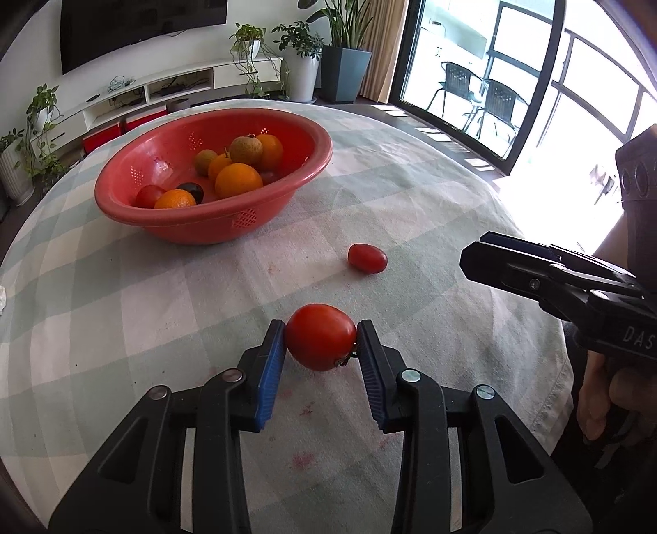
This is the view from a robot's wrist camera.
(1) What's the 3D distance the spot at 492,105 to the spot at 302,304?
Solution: About 245.3 centimeters, straight-line.
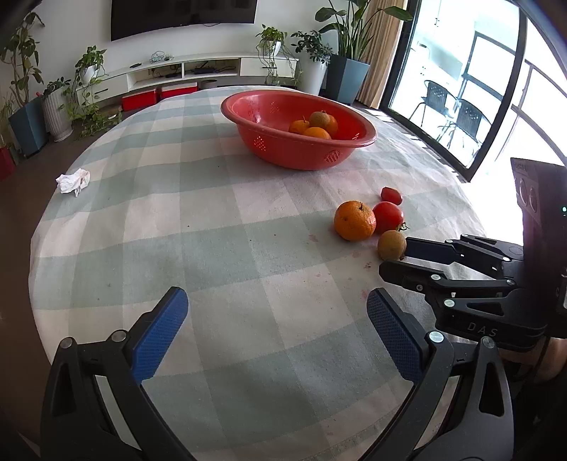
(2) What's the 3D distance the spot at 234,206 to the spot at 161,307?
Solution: About 12.6 centimeters, straight-line.
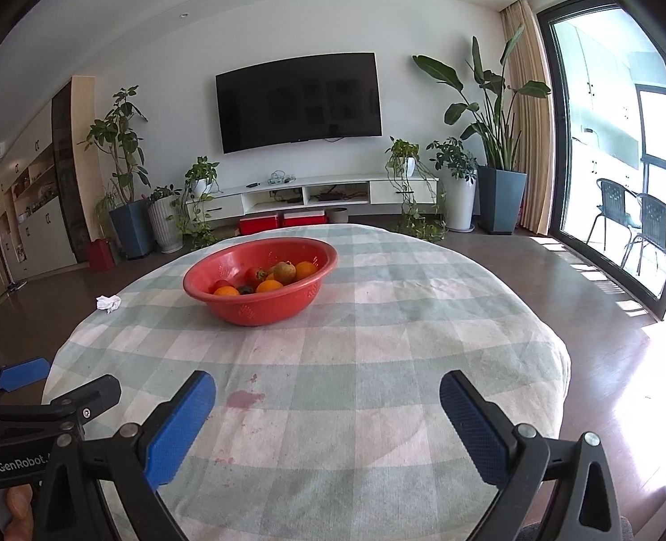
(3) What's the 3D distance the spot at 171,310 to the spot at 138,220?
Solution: About 237.4 centimeters, straight-line.
